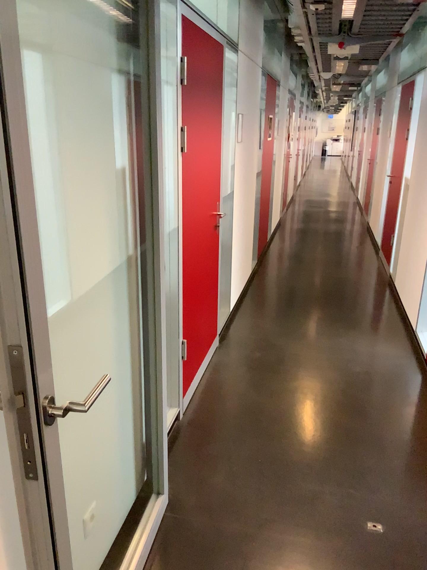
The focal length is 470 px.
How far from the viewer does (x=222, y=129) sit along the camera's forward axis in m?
3.21

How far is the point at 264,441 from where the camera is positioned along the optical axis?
2.56 metres

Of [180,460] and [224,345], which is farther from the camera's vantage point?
[224,345]

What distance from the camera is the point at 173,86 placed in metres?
1.87

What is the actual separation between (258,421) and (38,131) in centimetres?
211

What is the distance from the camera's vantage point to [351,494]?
220 centimetres

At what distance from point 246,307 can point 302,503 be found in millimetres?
2387

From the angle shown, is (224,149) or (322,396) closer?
(322,396)

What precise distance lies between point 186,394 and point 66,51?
210 cm

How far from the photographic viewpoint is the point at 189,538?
1950 mm

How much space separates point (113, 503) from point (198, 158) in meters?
1.75

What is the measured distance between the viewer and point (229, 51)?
316 cm

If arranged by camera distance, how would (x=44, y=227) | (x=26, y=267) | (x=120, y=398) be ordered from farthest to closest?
1. (x=120, y=398)
2. (x=44, y=227)
3. (x=26, y=267)

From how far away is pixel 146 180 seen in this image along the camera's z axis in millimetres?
1636

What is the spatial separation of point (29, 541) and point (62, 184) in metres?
0.88

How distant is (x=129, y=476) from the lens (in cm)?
194

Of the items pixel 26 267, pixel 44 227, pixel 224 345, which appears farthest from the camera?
pixel 224 345

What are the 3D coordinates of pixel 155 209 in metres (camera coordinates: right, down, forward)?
(-0.20, -0.25, 1.68)

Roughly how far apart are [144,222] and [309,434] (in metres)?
1.62

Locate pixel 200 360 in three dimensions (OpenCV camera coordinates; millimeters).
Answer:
(-82, 539, 3123)

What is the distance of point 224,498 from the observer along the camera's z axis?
216 centimetres

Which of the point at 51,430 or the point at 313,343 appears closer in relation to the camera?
the point at 51,430

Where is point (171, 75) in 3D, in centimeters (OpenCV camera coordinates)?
(-16, -77, 179)
